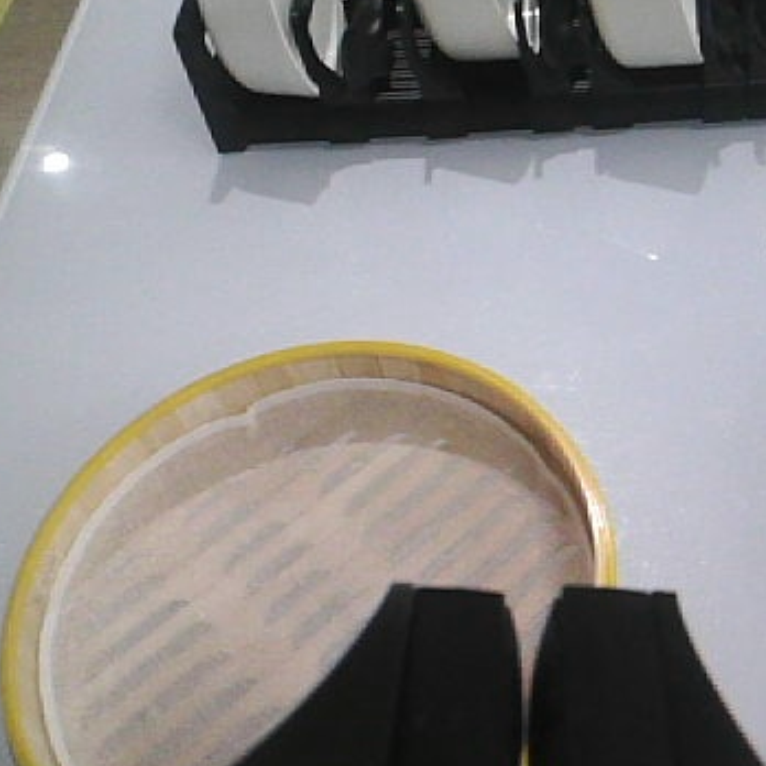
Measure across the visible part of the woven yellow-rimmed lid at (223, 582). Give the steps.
True span ≈ 21.6 cm
Endpoints: (4, 675), (566, 438)
Span in the image = √((566 - 4)² + (675 - 438)²) = 610 px
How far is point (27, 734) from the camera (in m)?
0.36
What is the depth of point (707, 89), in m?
0.59
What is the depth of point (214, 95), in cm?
60.6
